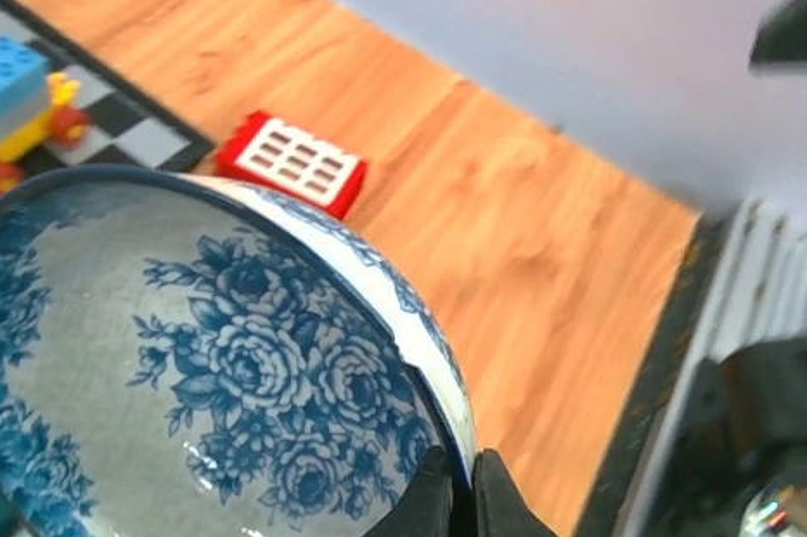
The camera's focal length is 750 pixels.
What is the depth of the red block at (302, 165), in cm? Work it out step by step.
Real size ≈ 10.2 cm
Edge pixels: (229, 139), (361, 187)
Size in the image = sqrt((361 - 229)^2 + (187 - 139)^2) = 140 px
Depth = focal length * real size / size in the image = 750 * 10.2 / 140 = 54.6 cm
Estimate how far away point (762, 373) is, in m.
0.458
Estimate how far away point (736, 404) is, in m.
0.470
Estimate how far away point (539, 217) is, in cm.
64.8
